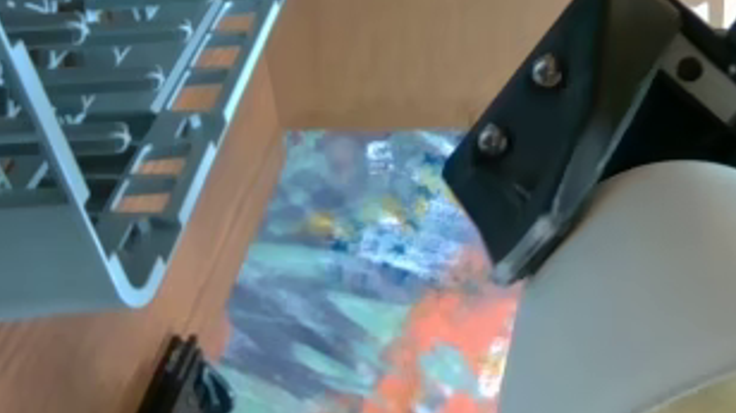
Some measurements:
Q1. Can you measure point column 376, row 399 to point column 118, row 185? In centimeters, please. Reply in plain English.
A1. Just about 72.4 centimeters.

Q2. Point column 118, row 185 — depth? In centimeters, please. Reply in plain English.
A2. It's 42.8 centimeters away.

Q3. Taking depth into account, what's the distance between point column 266, row 373 and point column 603, row 278? In centimeters, please. Reply in plain English.
A3. ~102.9 centimeters

Q4. Point column 20, row 161 is how far from the camera? In centimeters, please. Reply in plain English.
A4. It's 31.6 centimeters away.

Q5. Point column 603, row 278 — depth? In centimeters, please. Reply in plain English.
A5. Around 10.0 centimeters.

